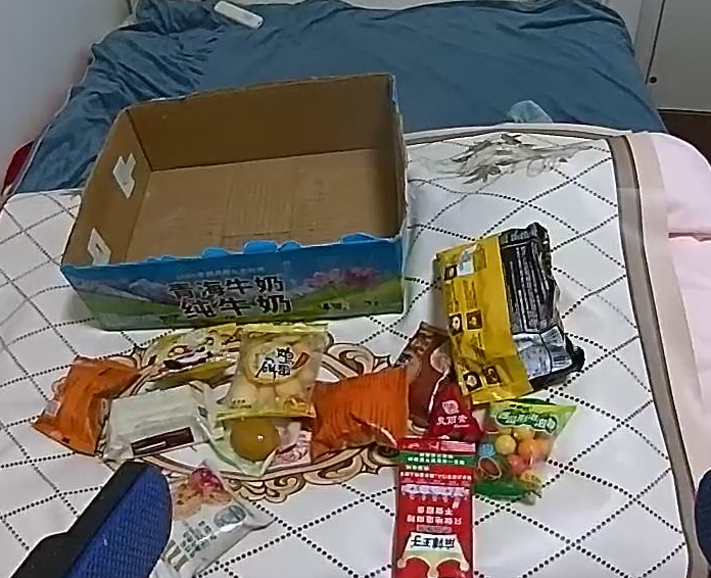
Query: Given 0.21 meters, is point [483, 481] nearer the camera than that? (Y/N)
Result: N.
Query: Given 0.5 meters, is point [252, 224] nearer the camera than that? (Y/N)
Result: N.
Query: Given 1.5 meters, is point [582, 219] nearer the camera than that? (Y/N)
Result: Y.
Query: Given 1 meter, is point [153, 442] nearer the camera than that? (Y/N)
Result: Y.
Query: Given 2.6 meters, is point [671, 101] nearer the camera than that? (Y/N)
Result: Y.
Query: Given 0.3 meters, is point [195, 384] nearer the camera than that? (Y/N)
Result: N.
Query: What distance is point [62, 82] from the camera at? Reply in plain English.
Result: That's 1.534 meters.
